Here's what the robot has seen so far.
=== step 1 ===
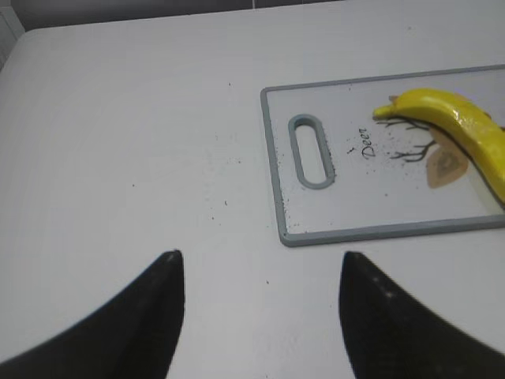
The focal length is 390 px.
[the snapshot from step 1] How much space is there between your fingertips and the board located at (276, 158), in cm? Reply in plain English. 32.2 cm in a straight line.
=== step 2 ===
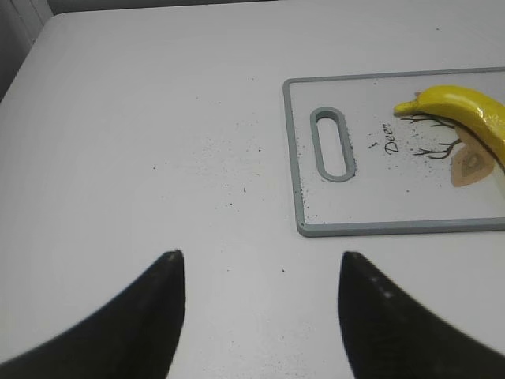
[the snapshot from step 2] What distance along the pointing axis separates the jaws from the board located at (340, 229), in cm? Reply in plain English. Estimated 22.5 cm.
